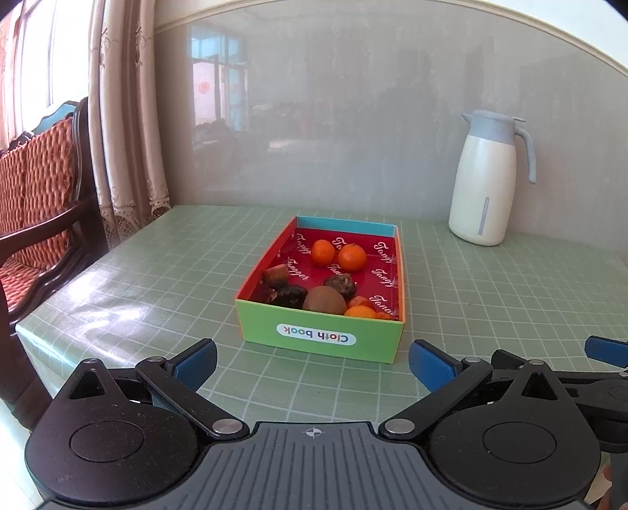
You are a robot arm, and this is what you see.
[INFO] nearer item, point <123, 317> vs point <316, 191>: point <123, 317>
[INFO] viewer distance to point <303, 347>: 285 mm
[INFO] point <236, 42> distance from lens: 517 mm
